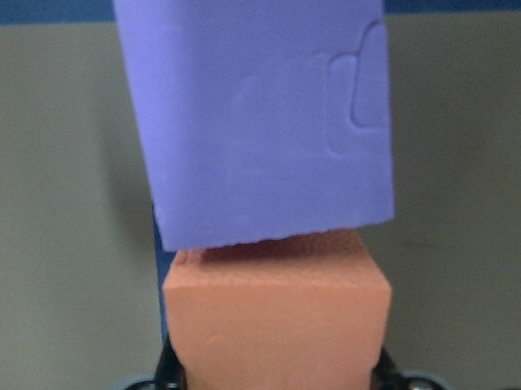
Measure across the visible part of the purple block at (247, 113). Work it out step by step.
True size ≈ 5.5 cm
Edges: (137, 122), (388, 102)
Size in the image = √((388 - 137)² + (122 - 102)²) = 252 px
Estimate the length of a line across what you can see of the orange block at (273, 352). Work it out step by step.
True size ≈ 5.1 cm
Edges: (177, 352), (379, 352)
Size in the image = 379 - 177 = 202 px
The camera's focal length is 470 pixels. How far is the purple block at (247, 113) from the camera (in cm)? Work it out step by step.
Distance from the camera = focal length · true size / size in the image = 470 · 5.5 / 252 = 10.3 cm
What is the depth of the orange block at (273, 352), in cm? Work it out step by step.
Distance from the camera = focal length · true size / size in the image = 470 · 5.1 / 202 = 11.9 cm
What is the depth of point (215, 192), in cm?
10.7
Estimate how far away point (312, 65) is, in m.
0.10
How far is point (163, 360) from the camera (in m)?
0.12
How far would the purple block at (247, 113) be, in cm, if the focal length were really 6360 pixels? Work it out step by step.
Distance from the camera = focal length · true size / size in the image = 6360 · 5.5 / 252 = 138.8 cm
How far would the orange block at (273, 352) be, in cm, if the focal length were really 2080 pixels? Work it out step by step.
Distance from the camera = focal length · true size / size in the image = 2080 · 5.1 / 202 = 52.5 cm
